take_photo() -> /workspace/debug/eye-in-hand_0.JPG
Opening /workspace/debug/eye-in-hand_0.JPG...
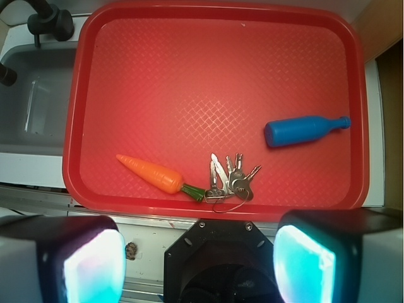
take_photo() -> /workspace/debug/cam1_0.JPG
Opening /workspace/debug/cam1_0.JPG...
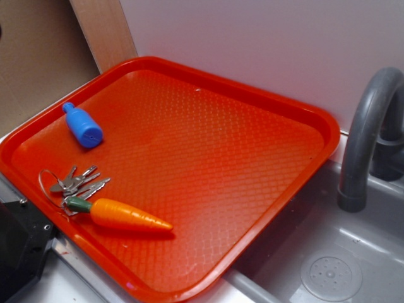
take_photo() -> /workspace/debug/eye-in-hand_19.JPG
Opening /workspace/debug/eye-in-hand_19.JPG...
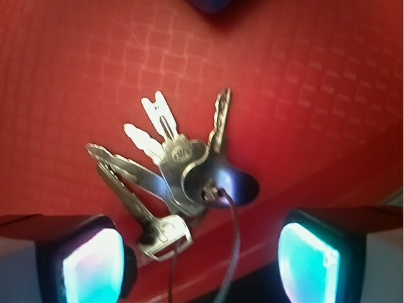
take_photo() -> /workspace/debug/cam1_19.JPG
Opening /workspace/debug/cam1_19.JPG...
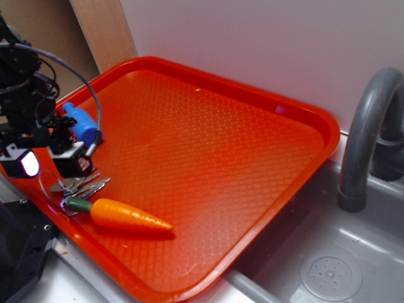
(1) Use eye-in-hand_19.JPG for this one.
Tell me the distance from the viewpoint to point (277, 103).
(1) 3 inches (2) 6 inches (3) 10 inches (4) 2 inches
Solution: (1)
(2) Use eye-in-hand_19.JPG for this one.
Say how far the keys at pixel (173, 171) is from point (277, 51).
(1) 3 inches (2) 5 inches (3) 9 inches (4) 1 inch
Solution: (1)
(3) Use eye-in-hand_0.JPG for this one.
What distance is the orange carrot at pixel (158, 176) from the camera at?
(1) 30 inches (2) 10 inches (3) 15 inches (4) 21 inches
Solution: (2)
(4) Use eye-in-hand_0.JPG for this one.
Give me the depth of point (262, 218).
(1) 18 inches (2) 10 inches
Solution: (2)
